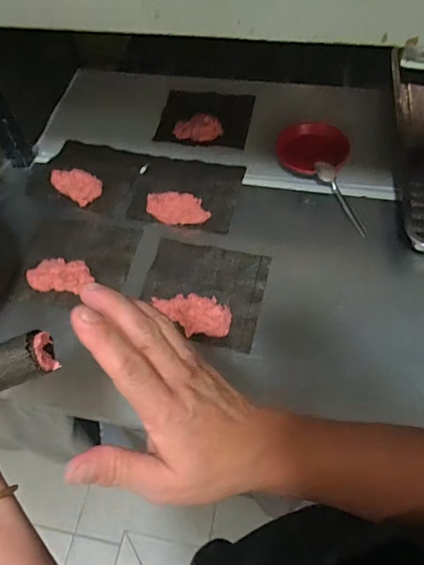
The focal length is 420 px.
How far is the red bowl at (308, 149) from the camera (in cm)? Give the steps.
Opposite edges: (276, 149), (350, 149)
Physical span across the line of sight ≈ 14.3 cm
Apparent span = 350 - 276 = 74 px
Distance = focal length · physical span / apparent span = 420 · 14.3 / 74 = 81.2 cm
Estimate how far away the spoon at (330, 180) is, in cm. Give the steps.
Opposite edges: (314, 166), (365, 233)
Physical span across the line of sight ≈ 15.2 cm
Apparent span = √((365 - 314)² + (233 - 166)²) = 84 px
Distance = focal length · physical span / apparent span = 420 · 15.2 / 84 = 76.0 cm
